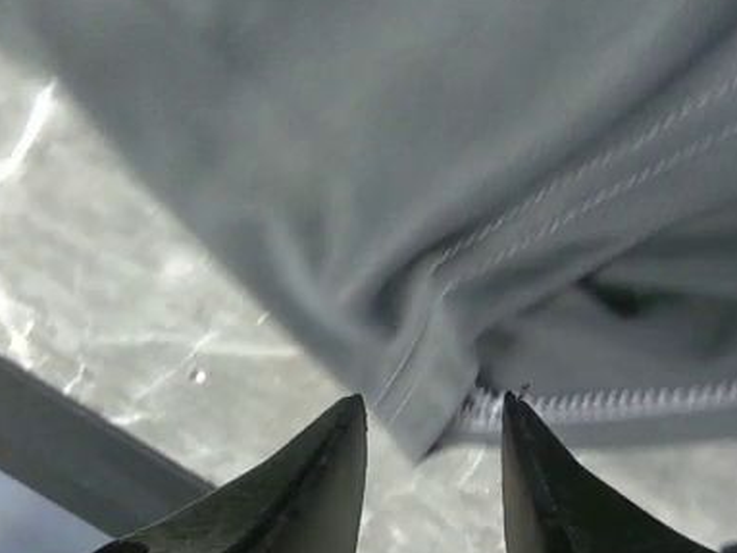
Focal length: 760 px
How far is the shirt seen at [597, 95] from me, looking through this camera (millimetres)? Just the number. 124
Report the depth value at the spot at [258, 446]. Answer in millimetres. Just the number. 269
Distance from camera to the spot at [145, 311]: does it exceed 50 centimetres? No.
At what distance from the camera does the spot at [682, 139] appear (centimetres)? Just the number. 12.2
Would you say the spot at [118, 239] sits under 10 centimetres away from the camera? No.
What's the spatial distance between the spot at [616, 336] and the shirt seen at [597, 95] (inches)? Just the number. 2.3
